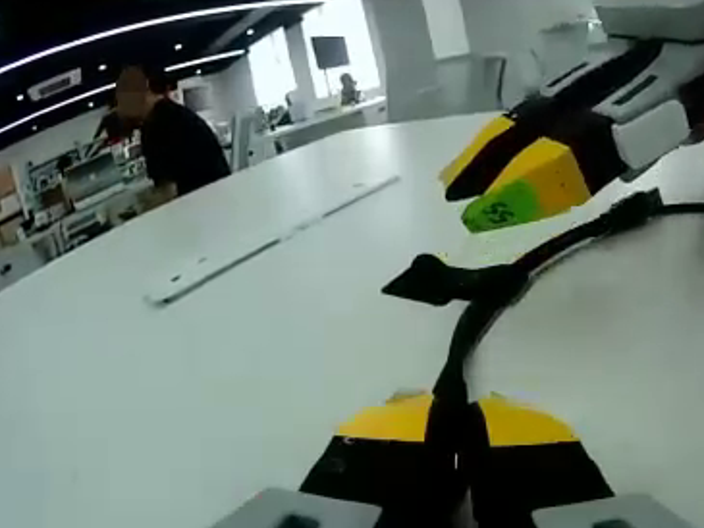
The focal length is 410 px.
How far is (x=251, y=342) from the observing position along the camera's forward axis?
0.216 m

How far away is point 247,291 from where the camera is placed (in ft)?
0.917

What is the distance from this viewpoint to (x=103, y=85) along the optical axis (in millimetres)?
5295

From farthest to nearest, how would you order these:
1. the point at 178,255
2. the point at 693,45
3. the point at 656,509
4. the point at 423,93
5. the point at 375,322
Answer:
the point at 423,93 > the point at 178,255 > the point at 375,322 > the point at 693,45 > the point at 656,509

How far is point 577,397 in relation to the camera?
115 millimetres

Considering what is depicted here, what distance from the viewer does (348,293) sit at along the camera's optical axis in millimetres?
235

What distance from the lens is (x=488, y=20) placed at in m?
4.099

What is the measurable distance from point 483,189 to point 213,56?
6729 millimetres

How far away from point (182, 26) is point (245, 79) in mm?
1384

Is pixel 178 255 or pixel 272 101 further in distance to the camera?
pixel 272 101

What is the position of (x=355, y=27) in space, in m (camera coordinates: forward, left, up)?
(5.040, 0.077, 3.261)

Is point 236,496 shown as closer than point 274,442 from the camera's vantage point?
Yes

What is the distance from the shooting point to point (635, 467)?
8.3 centimetres

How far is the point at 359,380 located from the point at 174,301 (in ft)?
0.648

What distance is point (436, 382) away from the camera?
145mm

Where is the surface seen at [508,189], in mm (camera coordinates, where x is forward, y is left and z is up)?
(142, -58, 27)

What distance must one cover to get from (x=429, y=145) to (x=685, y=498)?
22.53 inches

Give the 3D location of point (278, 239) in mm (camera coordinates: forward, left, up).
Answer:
(364, 66, 20)

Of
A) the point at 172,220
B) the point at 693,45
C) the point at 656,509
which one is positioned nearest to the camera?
the point at 656,509

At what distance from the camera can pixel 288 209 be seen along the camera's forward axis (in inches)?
17.98

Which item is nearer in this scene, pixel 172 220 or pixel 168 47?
pixel 172 220

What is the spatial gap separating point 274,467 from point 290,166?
2.261 feet

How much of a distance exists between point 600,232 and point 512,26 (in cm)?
493.3
